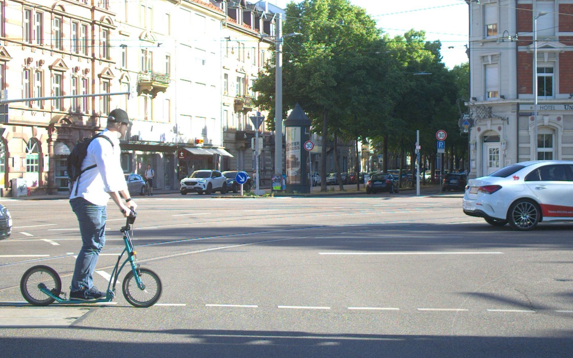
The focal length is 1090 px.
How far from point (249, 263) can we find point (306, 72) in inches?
2127

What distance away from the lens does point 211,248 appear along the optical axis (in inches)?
688

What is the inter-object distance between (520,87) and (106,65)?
29379mm

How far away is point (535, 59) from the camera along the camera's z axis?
5759cm

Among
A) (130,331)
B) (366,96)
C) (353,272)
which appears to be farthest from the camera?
(366,96)

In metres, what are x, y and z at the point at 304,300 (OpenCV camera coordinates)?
(0.19, 1.27, 11.45)

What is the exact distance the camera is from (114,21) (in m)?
74.2

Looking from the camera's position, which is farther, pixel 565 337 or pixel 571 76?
pixel 571 76

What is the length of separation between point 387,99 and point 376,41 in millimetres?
3848

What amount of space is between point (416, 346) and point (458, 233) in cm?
1294

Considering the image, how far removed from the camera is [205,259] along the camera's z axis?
15.8m

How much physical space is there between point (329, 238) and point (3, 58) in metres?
45.0

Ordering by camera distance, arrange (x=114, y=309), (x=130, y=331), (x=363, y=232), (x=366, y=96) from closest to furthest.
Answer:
(x=130, y=331)
(x=114, y=309)
(x=363, y=232)
(x=366, y=96)

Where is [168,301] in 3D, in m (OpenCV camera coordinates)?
(-1.21, 1.24, 11.11)

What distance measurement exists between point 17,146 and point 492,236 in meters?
46.3

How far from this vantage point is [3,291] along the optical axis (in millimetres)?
11992

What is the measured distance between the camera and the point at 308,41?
228 ft

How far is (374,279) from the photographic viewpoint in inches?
527

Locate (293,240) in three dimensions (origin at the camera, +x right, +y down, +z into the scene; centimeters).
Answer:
(13, 110, 1948)

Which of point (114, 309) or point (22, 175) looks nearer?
point (114, 309)

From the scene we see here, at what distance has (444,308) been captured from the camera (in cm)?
1113

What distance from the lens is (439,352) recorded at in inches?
340
